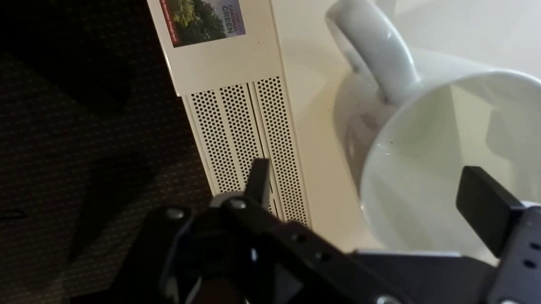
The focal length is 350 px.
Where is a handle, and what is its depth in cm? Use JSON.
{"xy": [364, 32], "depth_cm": 13.6}
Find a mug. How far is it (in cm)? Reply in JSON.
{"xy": [439, 113], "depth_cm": 22.8}
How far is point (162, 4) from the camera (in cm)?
34.9
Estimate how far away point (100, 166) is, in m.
1.076
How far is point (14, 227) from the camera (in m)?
1.116
